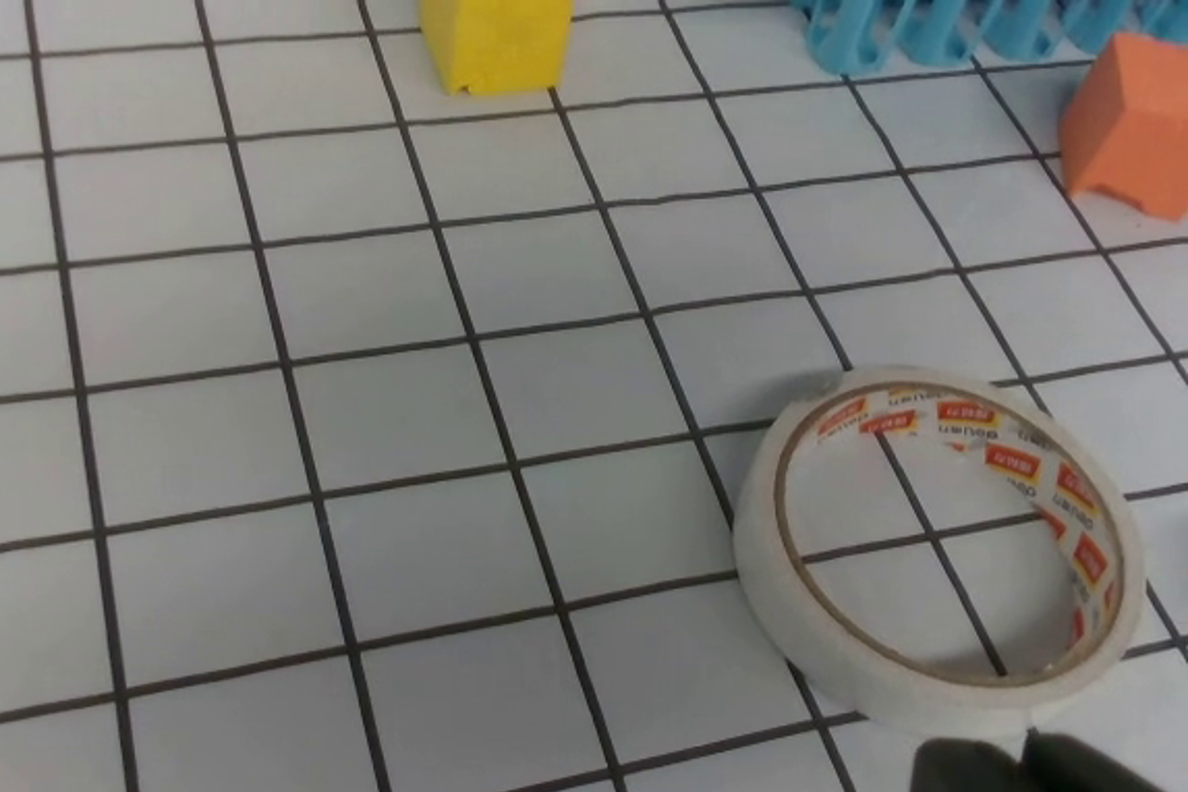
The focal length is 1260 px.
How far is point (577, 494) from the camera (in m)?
0.32
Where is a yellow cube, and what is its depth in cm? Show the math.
Location: (494, 46)
Opposite edges: (430, 47), (564, 47)
Apparent size = 564 - 430 = 134 px
Physical size ≈ 4.3 cm
Depth = focal length × physical size / apparent size = 1260 × 4.3 / 134 = 40.4 cm
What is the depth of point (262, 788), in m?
0.27
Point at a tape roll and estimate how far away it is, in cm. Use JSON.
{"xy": [946, 409], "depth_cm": 34.1}
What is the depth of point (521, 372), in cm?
34.3
